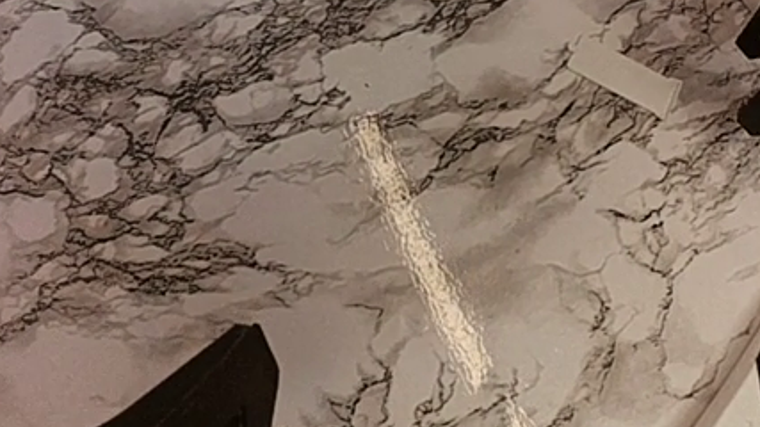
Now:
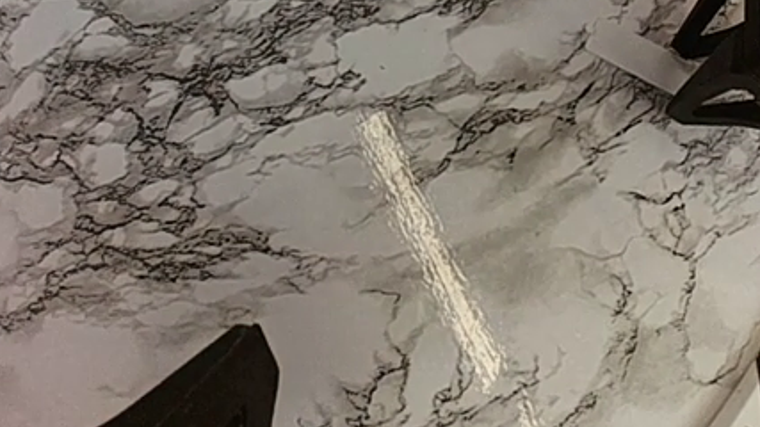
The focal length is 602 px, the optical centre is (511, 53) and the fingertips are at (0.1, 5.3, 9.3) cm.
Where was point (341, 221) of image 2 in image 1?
[326, 237]
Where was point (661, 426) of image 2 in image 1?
out of view
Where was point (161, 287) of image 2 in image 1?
[150, 300]
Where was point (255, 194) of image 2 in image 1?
[242, 210]
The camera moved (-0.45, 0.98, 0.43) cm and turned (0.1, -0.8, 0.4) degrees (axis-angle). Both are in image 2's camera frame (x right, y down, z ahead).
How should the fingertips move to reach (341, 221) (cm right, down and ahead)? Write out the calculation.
In image 1: (326, 237)
Lens distortion: too large to triangulate
Depth by eye ≈ 25.0 cm
Right of the camera ≈ -7.5 cm
Down from the camera ≈ 7.4 cm
Offset = (right, down, depth) − fingertips = (-7.5, 7.4, 25.0) − (0.1, 5.3, 9.3) = (-7.6, 2.1, 15.7) cm
Between the fingers? no
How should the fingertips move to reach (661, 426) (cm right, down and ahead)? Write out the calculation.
In image 1: out of view, so can't triangulate
Depth by eye ≈ 22.4 cm
Right of the camera ≈ 6.6 cm
Down from the camera ≈ 16.4 cm
Offset = (right, down, depth) − fingertips = (6.6, 16.4, 22.4) − (0.1, 5.3, 9.3) = (6.5, 11.1, 13.1) cm
Between the fingers? no
